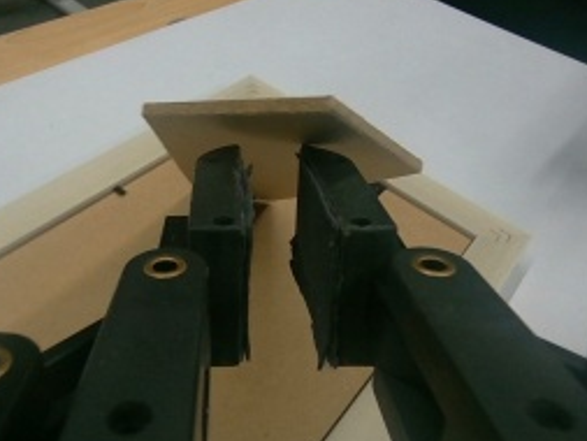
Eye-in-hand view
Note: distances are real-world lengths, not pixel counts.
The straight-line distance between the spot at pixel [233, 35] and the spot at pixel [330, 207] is 0.36 m.
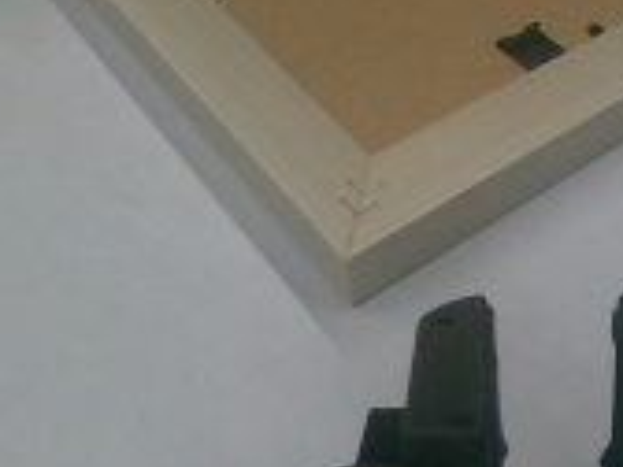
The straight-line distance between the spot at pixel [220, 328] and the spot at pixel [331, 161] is 0.05 m.
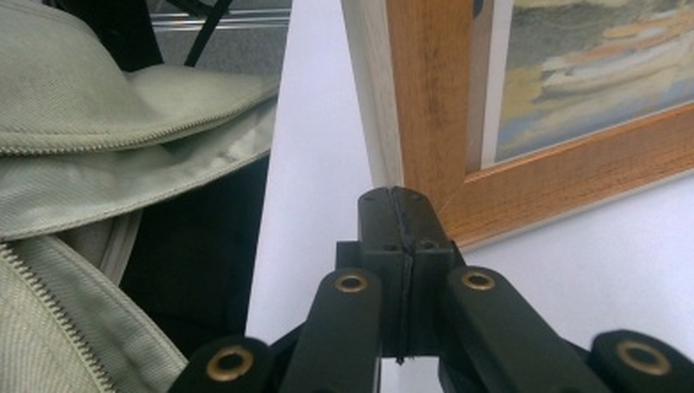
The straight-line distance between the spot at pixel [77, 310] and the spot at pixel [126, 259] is 0.05 m.
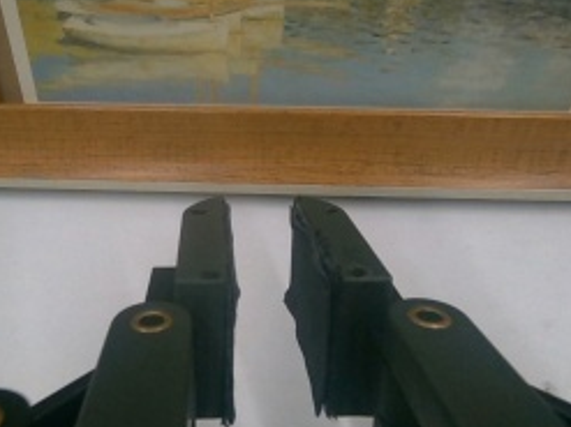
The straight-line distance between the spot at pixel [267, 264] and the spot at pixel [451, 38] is 0.09 m.
